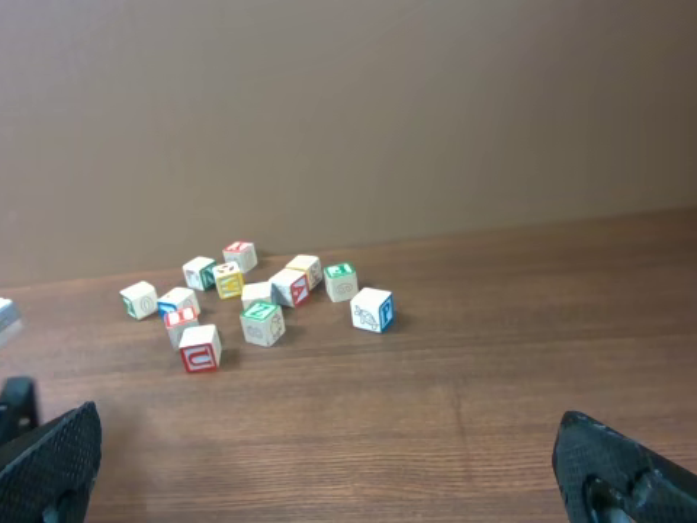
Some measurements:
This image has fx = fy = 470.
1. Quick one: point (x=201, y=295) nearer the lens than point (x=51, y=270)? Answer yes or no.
yes
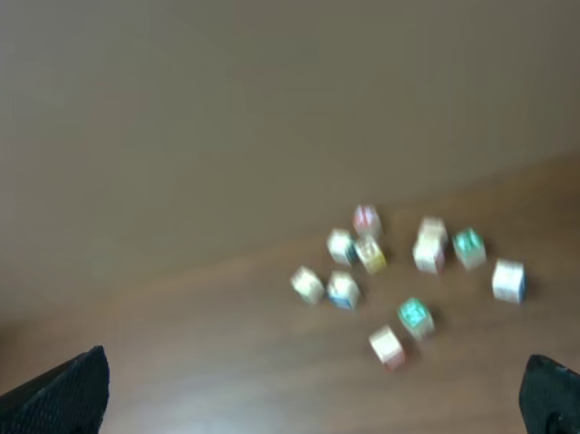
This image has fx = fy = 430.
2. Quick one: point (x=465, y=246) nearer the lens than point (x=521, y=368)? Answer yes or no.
no
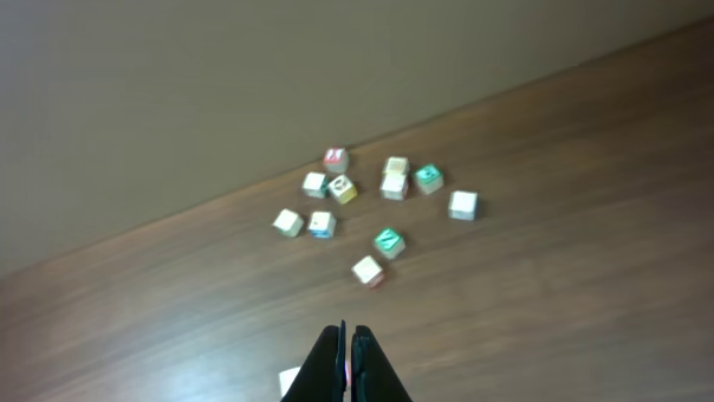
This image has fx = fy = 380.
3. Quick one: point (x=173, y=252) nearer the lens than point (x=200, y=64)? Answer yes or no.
no
